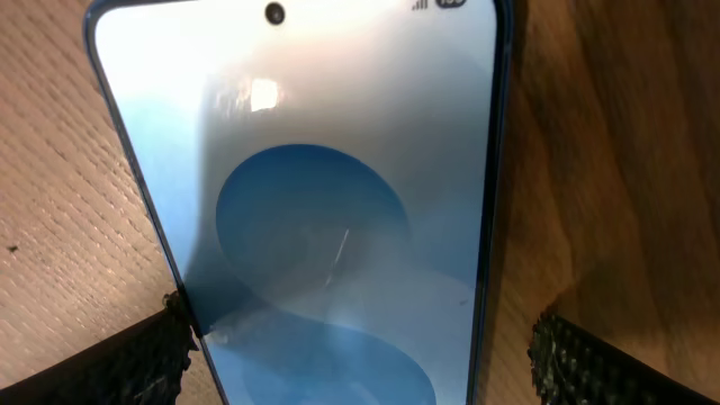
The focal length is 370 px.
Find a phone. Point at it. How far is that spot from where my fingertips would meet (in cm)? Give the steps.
Where the fingertips would meet: pixel (359, 332), depth ≈ 9.5 cm
Phone: pixel (306, 110), depth ≈ 7.1 cm
Forward = object depth - fingertip depth = 7.1 - 9.5 = -2.4 cm
Right of the fingertips ≈ -1.0 cm
Down from the fingertips ≈ -5.2 cm
Distance = sqrt(forward^2 + right^2 + down^2) = sqrt((-2.4)^2 + (-1.0)^2 + (-5.2)^2) = 5.8 cm
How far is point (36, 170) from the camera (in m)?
0.090
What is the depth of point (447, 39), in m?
0.063
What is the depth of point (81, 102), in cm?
8.0
